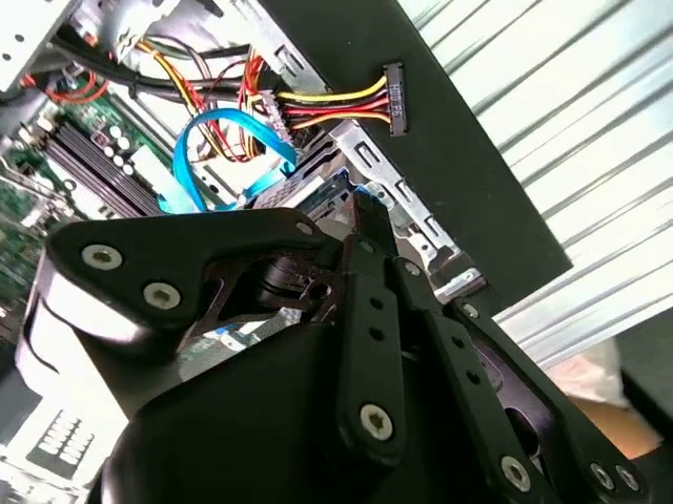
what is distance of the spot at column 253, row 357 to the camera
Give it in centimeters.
7.6 cm
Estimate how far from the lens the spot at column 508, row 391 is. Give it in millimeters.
108 mm
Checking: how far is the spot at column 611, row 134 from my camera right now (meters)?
0.338 m
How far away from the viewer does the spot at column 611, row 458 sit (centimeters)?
8.8 cm
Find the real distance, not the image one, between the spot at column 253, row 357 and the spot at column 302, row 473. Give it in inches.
0.9 in
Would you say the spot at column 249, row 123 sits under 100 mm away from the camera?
Nope
